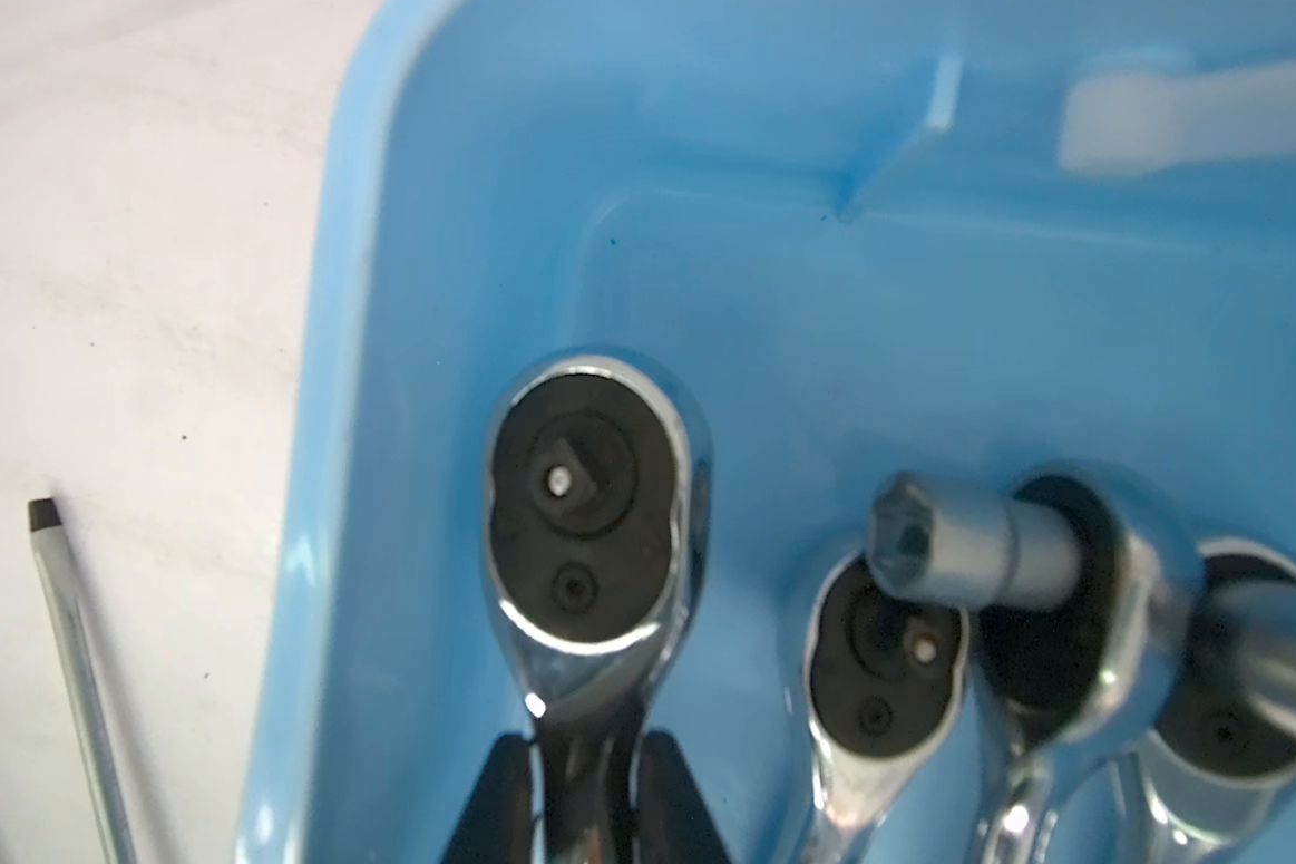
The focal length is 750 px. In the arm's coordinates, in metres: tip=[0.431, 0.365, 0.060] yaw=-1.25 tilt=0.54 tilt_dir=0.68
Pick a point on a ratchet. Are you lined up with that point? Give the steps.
Ratchet: pixel (595, 510)
Going straight down, the gripper lands at: (567, 782)
Error right in the image ≈ 0.006 m
Error up in the image ≈ 0.035 m
Image right, in the arm's axes = (cos(yaw), sin(yaw)) = (cos(-1.25), sin(-1.25)) = (0.315, -0.949)
Image up, in the arm's axes = (-sin(yaw), cos(yaw)) = (0.949, 0.315)
Move = error right × image right + error up × image up = 0.006 × (0.315, -0.949) + 0.035 × (0.949, 0.315) = (0.035, 0.005) m
New position = tip + move = (0.431, 0.365) + (0.035, 0.005) = (0.466, 0.370) m
Length of the move = √(0.035² + 0.005²) = 0.035 m
Lined up (within 0.02 m)? 0.035 ≥ 0.02, so no
